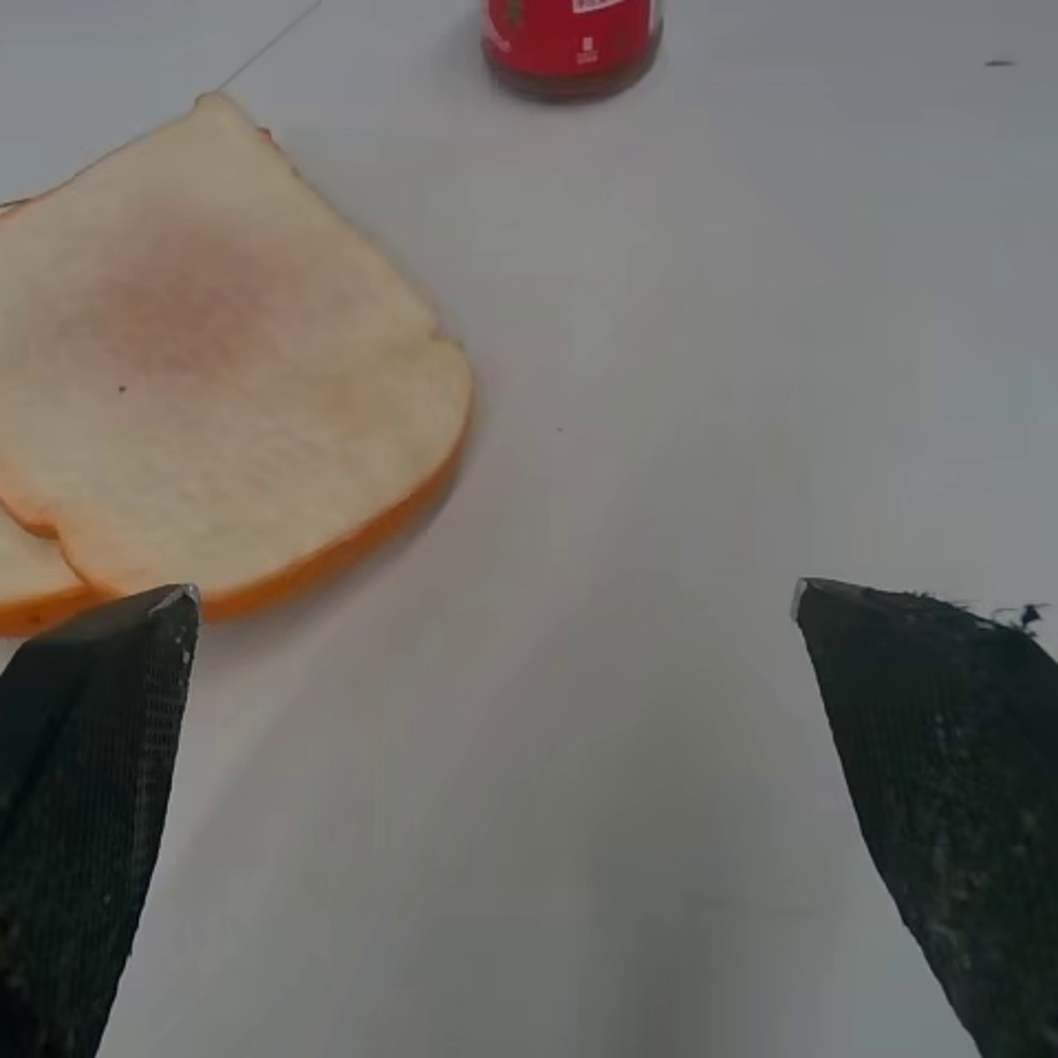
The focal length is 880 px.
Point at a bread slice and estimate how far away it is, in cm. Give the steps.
Position in the image: (190, 375)
Edge pixels: (0, 497), (375, 254)
Span in pixels = sqrt((375 - 0)^2 + (497 - 254)^2) = 447 px
Physical span: about 10.2 cm
Distance from the camera = focal length * physical span / span in pixels = 880 * 10.2 / 447 = 20.1 cm
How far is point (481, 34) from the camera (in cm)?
28.8
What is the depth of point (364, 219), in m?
0.25
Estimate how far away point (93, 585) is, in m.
0.17
